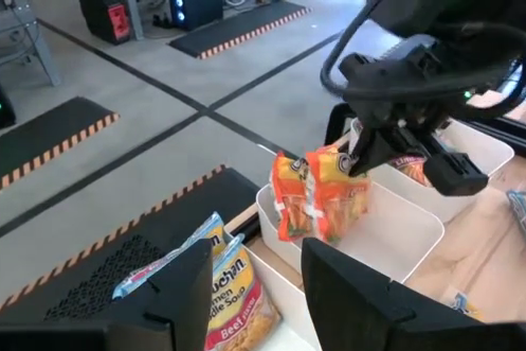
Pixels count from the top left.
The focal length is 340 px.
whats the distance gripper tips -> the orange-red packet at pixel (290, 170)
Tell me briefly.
About 33.8 cm straight-line.
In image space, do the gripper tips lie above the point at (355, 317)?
Yes.
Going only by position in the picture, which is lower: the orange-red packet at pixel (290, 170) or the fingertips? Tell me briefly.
In the picture, the fingertips appear lower than the orange-red packet at pixel (290, 170).
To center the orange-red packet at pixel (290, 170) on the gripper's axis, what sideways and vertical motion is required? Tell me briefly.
Move 7.3 cm right and 6.5 cm down.
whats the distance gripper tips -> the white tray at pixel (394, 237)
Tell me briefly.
About 42.2 cm straight-line.
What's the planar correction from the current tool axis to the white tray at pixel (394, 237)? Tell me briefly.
It's 22.1 cm right and 15.9 cm down.
